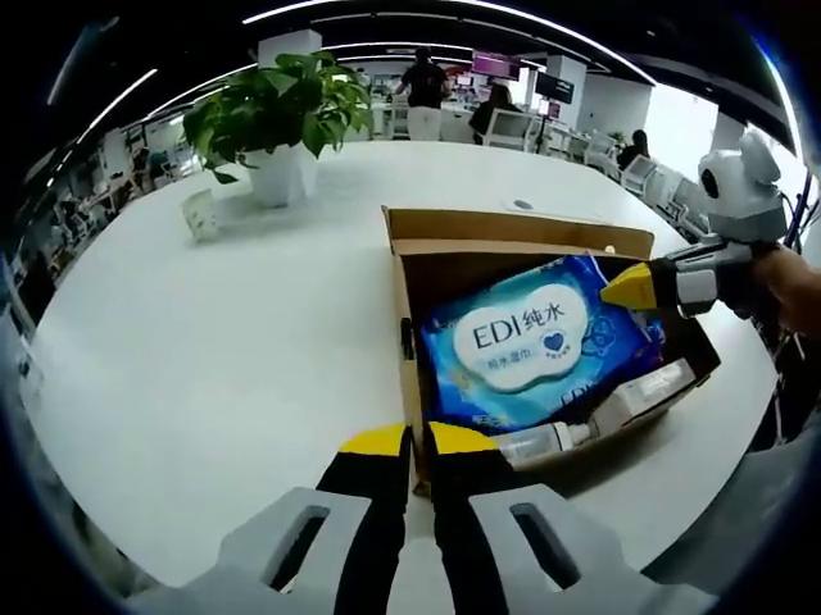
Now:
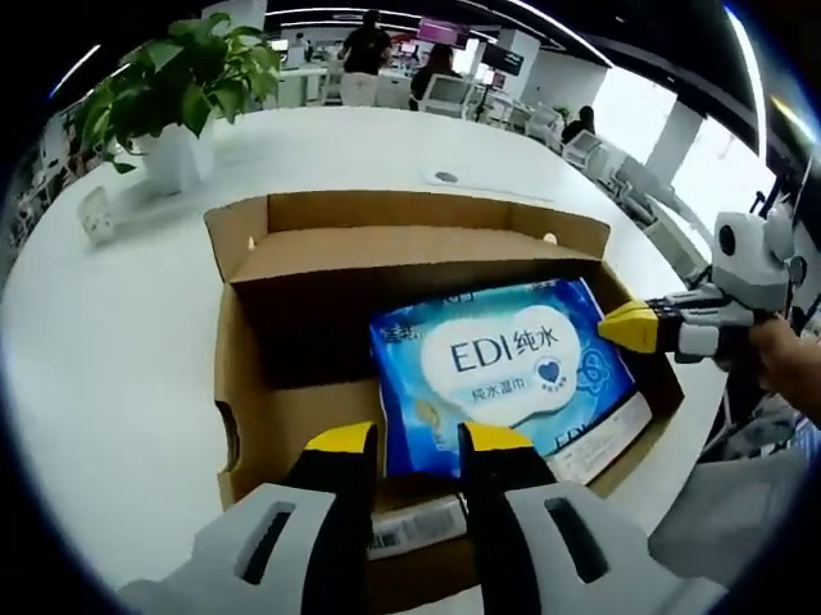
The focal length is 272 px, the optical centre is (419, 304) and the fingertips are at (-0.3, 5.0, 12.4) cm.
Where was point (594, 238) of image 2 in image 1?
[643, 245]
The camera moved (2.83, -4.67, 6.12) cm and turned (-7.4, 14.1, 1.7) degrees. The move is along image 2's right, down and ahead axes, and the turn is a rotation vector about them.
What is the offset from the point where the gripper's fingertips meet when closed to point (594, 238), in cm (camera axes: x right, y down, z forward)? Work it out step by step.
Same point in image 1: (643, 245)
Lens distortion: too large to triangulate
Estimated depth ≈ 22.3 cm
Right of the camera ≈ 17.3 cm
Down from the camera ≈ -6.5 cm
Offset = (right, down, depth) - fingertips = (17.3, -6.5, 22.3) - (-0.3, 5.0, 12.4) = (17.6, -11.5, 9.9) cm
Would the fingertips close on that exact spot? no
